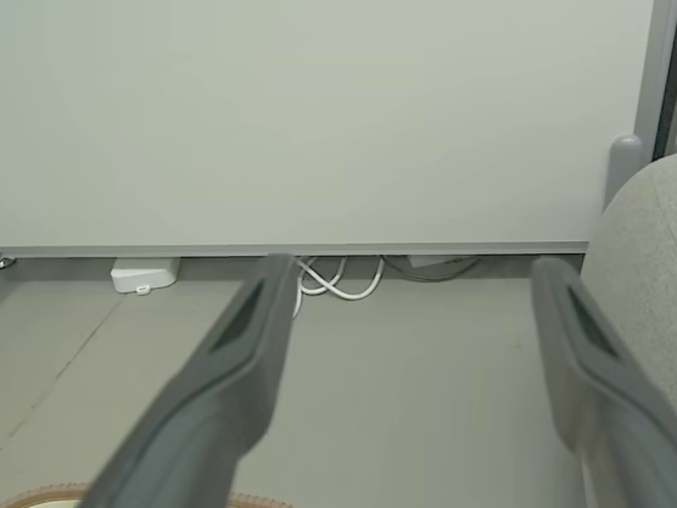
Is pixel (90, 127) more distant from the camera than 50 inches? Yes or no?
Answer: No
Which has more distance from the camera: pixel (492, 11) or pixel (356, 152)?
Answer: Pixel (356, 152)
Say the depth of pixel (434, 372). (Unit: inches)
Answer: 30.1 inches
